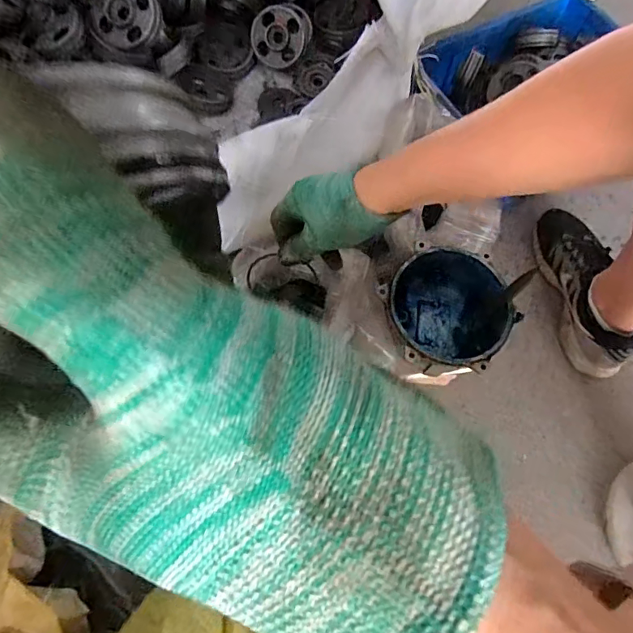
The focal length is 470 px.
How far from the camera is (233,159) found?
0.48m

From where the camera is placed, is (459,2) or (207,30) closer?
(459,2)

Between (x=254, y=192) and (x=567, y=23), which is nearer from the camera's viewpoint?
(x=254, y=192)

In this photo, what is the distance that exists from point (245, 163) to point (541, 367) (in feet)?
1.80

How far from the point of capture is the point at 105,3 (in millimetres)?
624

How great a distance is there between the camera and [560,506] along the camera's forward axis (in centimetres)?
66.0

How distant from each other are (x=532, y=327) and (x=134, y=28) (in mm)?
724

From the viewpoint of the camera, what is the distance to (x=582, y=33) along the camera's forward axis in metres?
0.82

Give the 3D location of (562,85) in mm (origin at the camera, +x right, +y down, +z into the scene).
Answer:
(167, -157, 307)

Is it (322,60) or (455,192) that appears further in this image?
(322,60)

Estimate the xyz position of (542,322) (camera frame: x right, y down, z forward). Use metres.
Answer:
(0.372, 0.010, 0.755)

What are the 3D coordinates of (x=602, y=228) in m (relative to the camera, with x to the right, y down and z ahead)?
(0.499, -0.154, 0.790)

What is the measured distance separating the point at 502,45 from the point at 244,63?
447 millimetres

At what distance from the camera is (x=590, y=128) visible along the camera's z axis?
0.31 meters

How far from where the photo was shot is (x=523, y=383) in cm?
72.9

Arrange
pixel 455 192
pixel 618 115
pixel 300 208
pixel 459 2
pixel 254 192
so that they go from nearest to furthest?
pixel 618 115 < pixel 455 192 < pixel 300 208 < pixel 254 192 < pixel 459 2

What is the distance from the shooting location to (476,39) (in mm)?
785

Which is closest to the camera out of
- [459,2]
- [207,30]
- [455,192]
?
[455,192]

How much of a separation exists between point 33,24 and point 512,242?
755mm

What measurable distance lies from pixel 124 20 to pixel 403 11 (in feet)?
1.22

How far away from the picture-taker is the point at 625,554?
2.049 ft

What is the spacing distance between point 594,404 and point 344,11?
0.76 m

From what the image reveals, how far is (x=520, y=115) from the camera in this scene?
0.32 m
